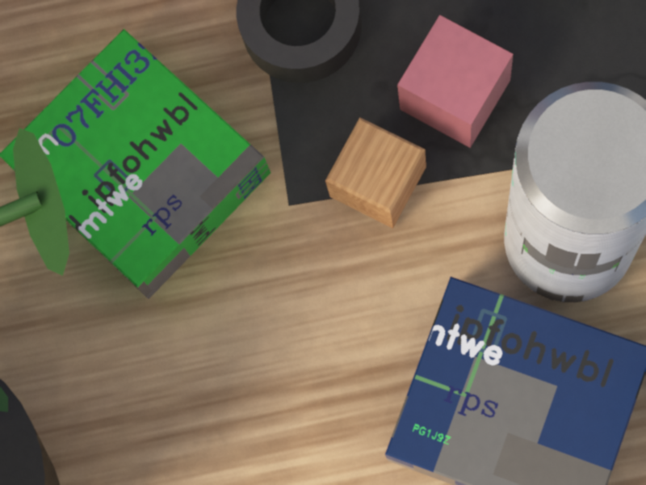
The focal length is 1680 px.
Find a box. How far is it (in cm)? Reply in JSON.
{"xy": [142, 162], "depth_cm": 68.5}
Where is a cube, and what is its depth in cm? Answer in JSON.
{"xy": [376, 172], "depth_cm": 67.3}
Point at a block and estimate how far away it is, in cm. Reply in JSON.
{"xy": [455, 81], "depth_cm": 67.4}
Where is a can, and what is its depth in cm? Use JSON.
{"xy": [578, 191], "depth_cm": 56.0}
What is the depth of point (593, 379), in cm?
65.1
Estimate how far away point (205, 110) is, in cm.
68.8
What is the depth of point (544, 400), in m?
0.65
